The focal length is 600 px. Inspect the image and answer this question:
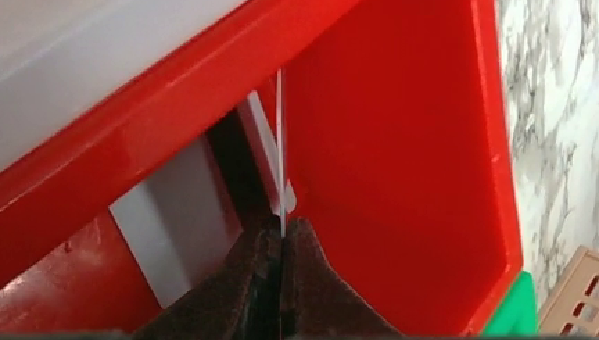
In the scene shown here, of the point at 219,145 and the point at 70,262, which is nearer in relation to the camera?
the point at 70,262

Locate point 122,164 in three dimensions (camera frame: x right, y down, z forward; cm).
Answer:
(-2.2, -0.1, 7.4)

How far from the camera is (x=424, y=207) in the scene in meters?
0.172

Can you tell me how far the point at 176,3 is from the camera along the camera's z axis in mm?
76

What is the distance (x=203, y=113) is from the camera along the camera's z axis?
81mm

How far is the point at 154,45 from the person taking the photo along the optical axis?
75 mm

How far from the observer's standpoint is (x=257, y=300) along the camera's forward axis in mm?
91

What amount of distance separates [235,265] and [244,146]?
0.283 ft

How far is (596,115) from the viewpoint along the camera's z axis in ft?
1.383

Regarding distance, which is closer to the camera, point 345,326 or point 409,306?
point 345,326

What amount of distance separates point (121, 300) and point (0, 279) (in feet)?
0.362

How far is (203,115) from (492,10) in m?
0.077

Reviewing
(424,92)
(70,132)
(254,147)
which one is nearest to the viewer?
(70,132)

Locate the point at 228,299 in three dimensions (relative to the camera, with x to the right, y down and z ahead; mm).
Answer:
(-11, 19, 91)

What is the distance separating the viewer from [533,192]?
1.225ft

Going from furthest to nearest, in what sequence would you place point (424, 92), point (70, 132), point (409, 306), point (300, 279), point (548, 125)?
1. point (548, 125)
2. point (409, 306)
3. point (424, 92)
4. point (300, 279)
5. point (70, 132)

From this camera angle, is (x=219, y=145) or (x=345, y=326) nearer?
(x=345, y=326)

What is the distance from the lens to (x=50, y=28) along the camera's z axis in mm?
67

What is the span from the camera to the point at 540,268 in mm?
418

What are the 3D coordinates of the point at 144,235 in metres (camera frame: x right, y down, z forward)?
(-0.044, 0.018, 0.172)

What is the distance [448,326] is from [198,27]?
0.117m

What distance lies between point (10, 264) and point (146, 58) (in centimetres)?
2.9

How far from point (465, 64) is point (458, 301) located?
0.070 metres
